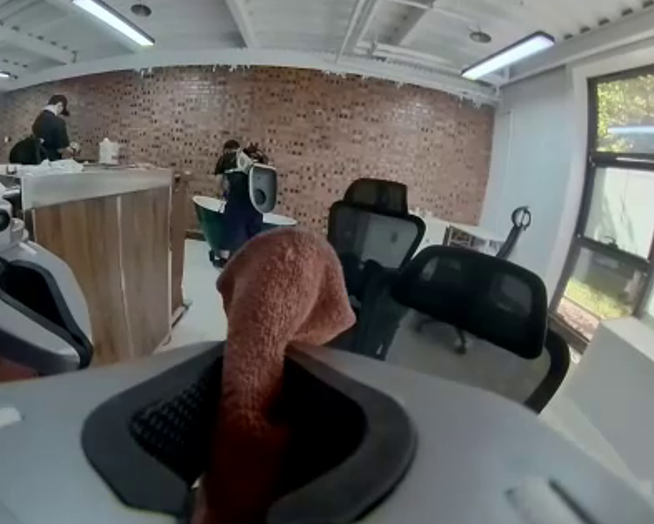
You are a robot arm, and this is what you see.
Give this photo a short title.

Reddish-brown cloth in a workspace

Pixel [107, 88] closer than 5 feet to the lens? Answer yes or no.

No.

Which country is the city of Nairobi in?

Kenya

I need to know which of pixel [395, 168] and the brown cloth seen at [267, 323] is farther from the camera. Answer in a sentence.

Comparing the brown cloth seen at [267, 323] and pixel [395, 168], the more distant object is pixel [395, 168].

Measure the straight-line distance from the brown cloth seen at [267, 323] to pixel [375, 80]. Answer in a sentence.

The 3D distance between the brown cloth seen at [267, 323] and pixel [375, 80] comes to 12 feet.

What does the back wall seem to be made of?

Brick

What's the straight distance from pixel [448, 163] over to pixel [122, 108]? Answer in a sentence.

Taking depth into account, pixel [448, 163] and pixel [122, 108] are 15 feet apart.

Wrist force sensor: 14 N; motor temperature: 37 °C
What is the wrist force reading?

The wrist force sensor reads 14 N.

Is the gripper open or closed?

The gripper's fingers aren't clearly visible, so I can't tell.

